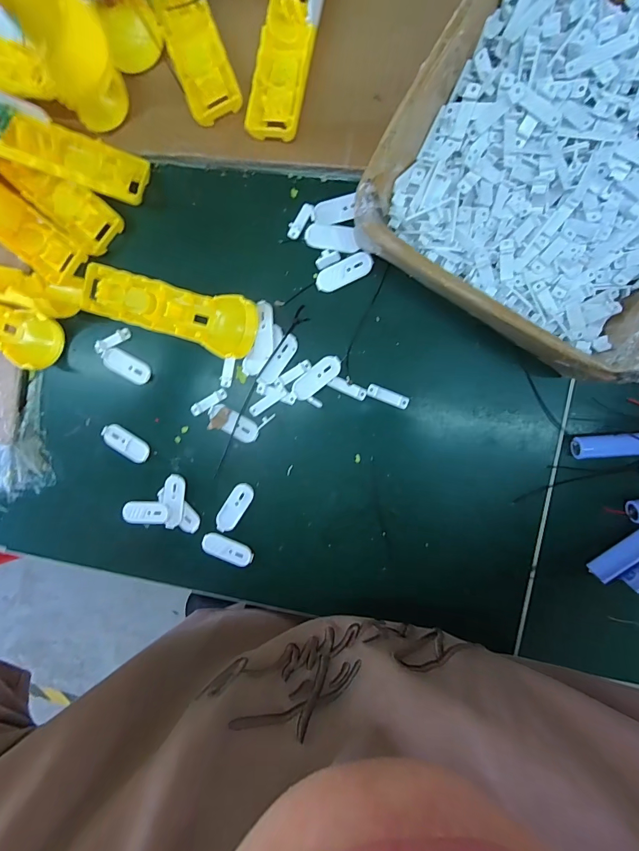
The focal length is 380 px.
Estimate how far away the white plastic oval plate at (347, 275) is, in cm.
32.6
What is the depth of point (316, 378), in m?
0.335
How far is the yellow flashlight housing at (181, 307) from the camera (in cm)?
34.0
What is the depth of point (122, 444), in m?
0.366
